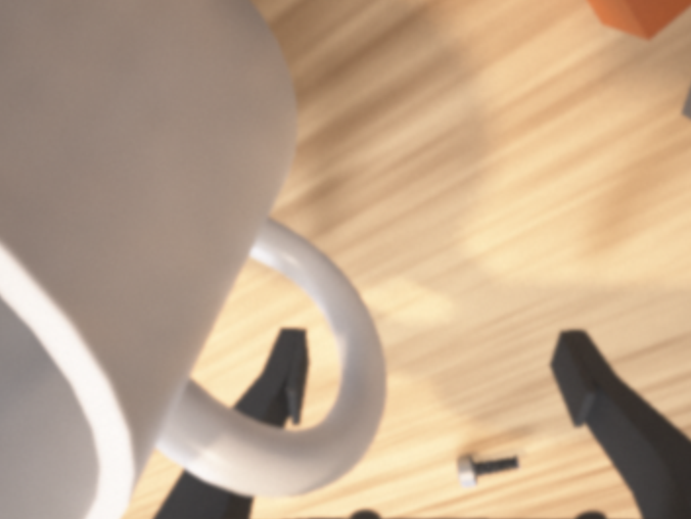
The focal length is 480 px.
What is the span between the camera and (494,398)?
16.3 cm

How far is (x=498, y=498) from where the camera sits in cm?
19.4

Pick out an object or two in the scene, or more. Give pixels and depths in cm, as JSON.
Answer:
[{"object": "mug", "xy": [94, 222], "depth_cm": 4.3}, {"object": "bolt", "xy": [482, 467], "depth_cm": 17.4}]

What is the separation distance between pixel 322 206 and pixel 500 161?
47 millimetres

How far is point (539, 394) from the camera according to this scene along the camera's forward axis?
16.0 cm

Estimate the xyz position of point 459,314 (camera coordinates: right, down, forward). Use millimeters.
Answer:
(35, 17, 145)

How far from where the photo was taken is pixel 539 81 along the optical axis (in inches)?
4.30

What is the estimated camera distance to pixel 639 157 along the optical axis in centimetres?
11.6

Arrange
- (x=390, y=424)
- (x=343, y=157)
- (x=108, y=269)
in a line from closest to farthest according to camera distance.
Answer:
1. (x=108, y=269)
2. (x=343, y=157)
3. (x=390, y=424)

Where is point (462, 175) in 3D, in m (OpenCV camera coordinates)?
(0.030, -0.021, 0.122)

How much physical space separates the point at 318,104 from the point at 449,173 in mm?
36

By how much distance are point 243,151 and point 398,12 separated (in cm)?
5.3

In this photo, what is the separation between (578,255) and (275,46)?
0.095 m

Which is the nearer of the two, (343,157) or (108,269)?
(108,269)

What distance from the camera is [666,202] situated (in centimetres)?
12.1

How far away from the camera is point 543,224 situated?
5.00 inches

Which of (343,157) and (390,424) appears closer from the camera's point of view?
(343,157)

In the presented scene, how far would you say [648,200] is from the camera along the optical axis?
121 millimetres
